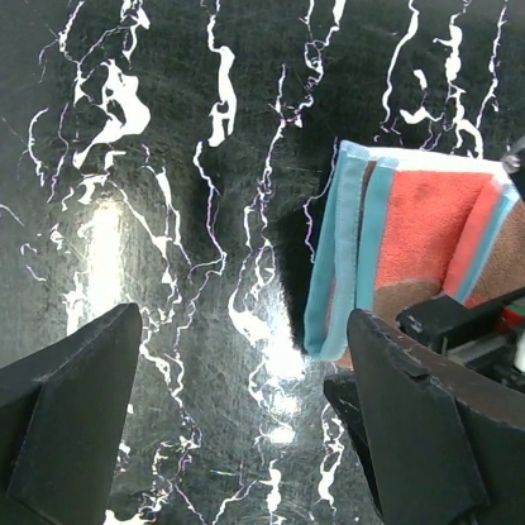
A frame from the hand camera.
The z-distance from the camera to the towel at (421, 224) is 27.2 centimeters.
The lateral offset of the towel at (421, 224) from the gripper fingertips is 9.5 centimeters right.
